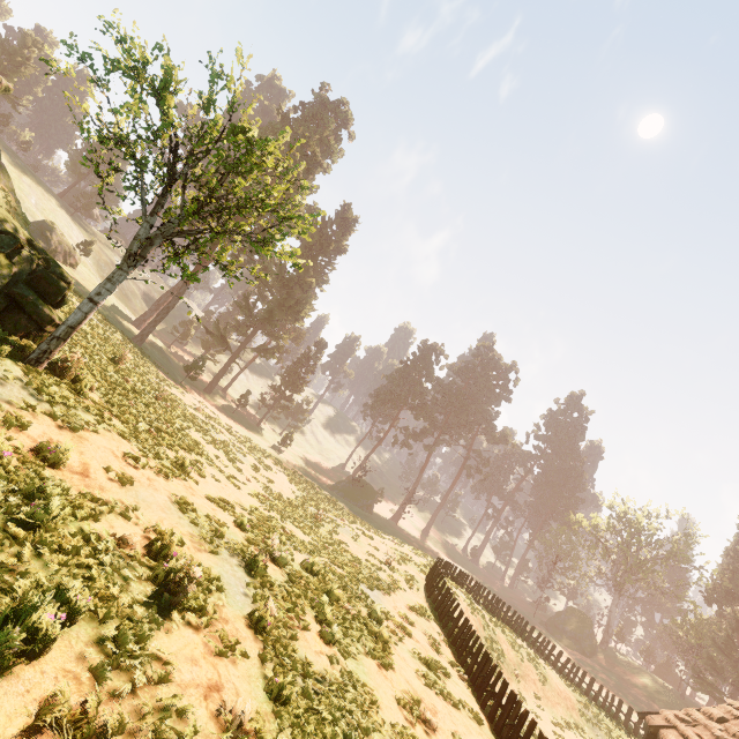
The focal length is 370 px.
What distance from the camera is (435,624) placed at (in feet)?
53.9

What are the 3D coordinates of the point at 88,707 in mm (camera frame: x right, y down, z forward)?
(-2767, 3324, 3637)

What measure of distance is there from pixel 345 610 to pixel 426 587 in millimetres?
11321

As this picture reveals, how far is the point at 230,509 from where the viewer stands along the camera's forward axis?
12531 mm

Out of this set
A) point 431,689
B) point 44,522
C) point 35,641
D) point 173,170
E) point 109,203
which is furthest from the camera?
point 109,203

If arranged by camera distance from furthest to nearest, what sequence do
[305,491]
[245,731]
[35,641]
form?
[305,491] > [245,731] > [35,641]

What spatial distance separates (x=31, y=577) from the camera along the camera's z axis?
4672 millimetres

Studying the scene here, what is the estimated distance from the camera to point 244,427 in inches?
1821

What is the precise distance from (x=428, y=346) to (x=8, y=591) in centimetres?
6392

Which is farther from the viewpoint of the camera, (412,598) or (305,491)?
(305,491)

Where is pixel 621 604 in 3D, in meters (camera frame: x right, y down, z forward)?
(49.12, 45.75, 71.94)

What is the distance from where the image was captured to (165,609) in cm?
583

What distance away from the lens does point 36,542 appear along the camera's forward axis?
5129 millimetres

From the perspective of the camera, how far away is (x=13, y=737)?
3199mm

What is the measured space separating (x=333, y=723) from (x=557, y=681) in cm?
2915

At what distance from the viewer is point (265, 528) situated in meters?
13.1

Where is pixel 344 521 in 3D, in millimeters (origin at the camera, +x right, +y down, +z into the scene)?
(-1679, 10267, 24984)

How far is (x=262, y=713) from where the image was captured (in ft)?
16.9

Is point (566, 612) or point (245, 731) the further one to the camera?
point (566, 612)

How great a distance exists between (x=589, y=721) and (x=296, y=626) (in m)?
28.8

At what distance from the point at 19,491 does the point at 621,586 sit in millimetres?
70049

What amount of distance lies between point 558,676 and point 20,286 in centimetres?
3769
